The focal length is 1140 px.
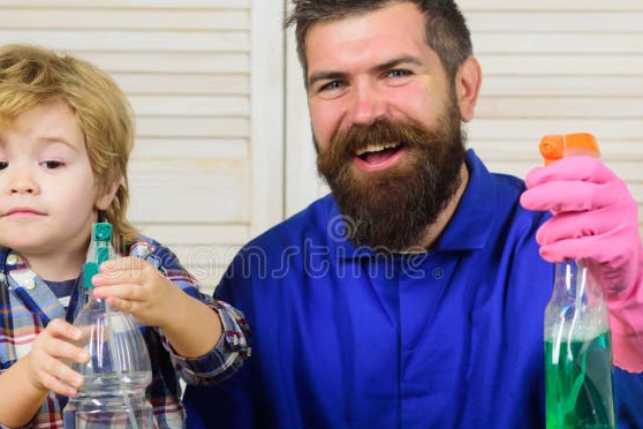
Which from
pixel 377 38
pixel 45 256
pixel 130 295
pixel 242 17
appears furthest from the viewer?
pixel 242 17

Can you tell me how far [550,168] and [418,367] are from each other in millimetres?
519

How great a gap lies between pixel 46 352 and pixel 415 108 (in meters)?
0.74

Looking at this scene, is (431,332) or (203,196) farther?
(203,196)

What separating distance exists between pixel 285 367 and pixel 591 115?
125cm

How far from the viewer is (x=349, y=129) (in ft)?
5.27

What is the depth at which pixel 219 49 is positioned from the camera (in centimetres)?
254

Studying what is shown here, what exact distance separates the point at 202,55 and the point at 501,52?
0.67m

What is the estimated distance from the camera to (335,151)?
1.62 m

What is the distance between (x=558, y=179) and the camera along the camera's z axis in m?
1.14

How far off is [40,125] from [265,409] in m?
0.55

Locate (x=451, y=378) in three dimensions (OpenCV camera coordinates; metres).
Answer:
(0.18, 0.23, 1.58)

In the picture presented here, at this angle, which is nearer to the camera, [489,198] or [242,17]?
[489,198]

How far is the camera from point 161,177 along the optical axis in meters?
2.53

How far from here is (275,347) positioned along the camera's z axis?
163 centimetres

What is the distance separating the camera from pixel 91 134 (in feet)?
4.41

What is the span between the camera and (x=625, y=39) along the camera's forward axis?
2592 millimetres

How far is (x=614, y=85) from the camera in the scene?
102 inches

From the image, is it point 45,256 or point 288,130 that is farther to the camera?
point 288,130

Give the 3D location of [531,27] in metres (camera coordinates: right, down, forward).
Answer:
(0.47, -0.42, 2.59)

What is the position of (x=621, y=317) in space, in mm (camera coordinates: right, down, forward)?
(322, 111, 1235)

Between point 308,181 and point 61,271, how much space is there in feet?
3.98

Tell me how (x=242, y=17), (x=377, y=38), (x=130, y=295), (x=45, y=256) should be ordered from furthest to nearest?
(x=242, y=17) > (x=377, y=38) > (x=45, y=256) > (x=130, y=295)
